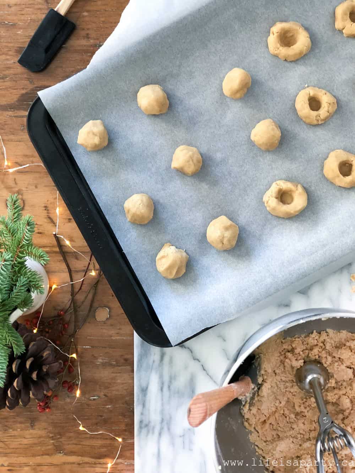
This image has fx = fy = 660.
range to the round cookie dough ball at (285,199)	737 mm
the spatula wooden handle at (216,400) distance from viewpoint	597 mm
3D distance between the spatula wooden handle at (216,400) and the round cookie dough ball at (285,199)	251 mm
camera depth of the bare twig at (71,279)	776 mm
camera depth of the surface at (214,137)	741 mm
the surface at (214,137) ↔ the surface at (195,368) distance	261 mm
